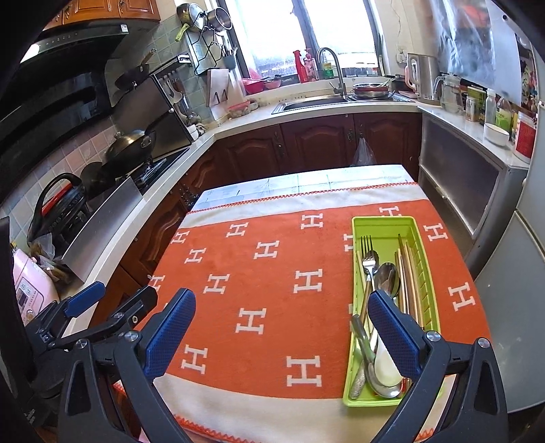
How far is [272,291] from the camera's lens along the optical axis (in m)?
0.413

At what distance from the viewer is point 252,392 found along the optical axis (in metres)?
0.267

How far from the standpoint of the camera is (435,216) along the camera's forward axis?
0.440m

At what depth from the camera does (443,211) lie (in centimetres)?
91.5

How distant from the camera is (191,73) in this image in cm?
110.4

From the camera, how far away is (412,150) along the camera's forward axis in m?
1.136

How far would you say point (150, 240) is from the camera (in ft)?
2.088

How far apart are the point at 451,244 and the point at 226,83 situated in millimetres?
1826

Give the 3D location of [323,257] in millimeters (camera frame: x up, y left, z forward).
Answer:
(-57, -88, 448)

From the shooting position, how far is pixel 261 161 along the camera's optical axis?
1.322 meters

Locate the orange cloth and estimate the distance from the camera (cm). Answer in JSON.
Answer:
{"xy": [273, 289], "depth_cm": 41.7}

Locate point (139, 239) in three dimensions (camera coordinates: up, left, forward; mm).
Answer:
(-28, 485, 579)

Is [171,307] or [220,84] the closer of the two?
[171,307]

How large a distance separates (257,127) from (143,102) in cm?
81.9

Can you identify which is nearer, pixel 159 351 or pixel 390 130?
pixel 159 351

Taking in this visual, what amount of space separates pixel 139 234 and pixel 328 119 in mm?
1152

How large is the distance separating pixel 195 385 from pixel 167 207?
0.685m

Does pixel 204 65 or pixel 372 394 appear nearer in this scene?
pixel 372 394
